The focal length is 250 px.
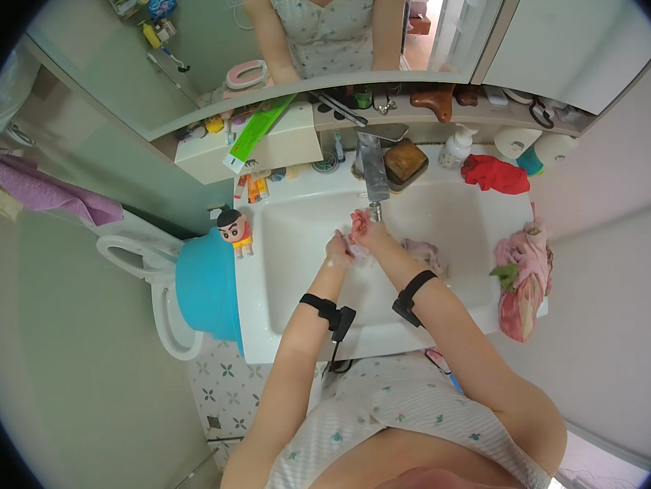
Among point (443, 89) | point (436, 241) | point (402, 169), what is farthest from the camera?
point (436, 241)

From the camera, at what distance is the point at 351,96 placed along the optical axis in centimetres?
29.2

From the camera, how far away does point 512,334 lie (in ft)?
1.358

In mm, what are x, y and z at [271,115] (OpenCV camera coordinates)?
(-76, -176, 307)

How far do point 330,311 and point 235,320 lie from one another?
0.896 feet

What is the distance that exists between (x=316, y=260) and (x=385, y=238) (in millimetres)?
194

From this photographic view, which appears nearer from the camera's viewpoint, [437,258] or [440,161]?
[440,161]

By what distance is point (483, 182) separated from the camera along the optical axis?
52.6cm

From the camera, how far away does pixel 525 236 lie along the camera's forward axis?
461 millimetres

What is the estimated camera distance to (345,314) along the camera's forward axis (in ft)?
1.512

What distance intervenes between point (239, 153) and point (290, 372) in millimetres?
315

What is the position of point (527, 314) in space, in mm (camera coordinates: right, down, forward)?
(432, 151, 396)

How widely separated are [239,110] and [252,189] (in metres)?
0.272

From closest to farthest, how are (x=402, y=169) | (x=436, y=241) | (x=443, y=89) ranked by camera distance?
(x=443, y=89), (x=402, y=169), (x=436, y=241)

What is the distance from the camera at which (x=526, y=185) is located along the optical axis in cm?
50.2

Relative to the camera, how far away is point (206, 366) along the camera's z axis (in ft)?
4.369

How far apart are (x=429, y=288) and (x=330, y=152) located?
38.2cm

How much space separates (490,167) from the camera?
0.490 metres

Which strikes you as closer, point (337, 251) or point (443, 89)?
point (443, 89)

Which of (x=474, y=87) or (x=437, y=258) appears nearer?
(x=474, y=87)

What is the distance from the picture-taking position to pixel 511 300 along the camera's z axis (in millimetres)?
442

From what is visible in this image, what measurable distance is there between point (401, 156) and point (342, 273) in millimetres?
280

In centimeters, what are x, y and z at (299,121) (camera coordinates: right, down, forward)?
(-3.8, -16.9, 31.4)
